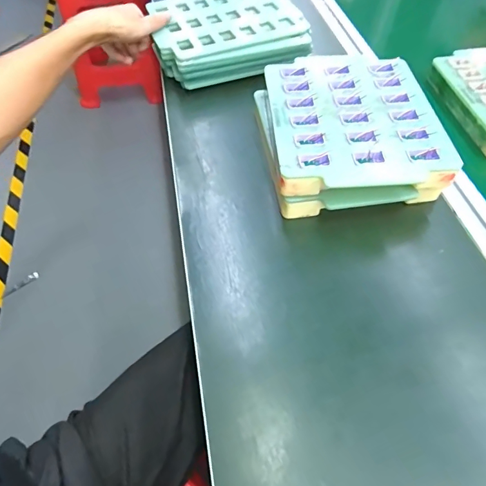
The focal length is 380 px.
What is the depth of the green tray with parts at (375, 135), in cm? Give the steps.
Edge pixels: (271, 138), (450, 138)
Physical size ~ 20.3 cm
Size in pixels = 450 - 271 = 179 px
Distance from the camera = focal length * physical size / size in pixels = 380 * 20.3 / 179 = 43.1 cm
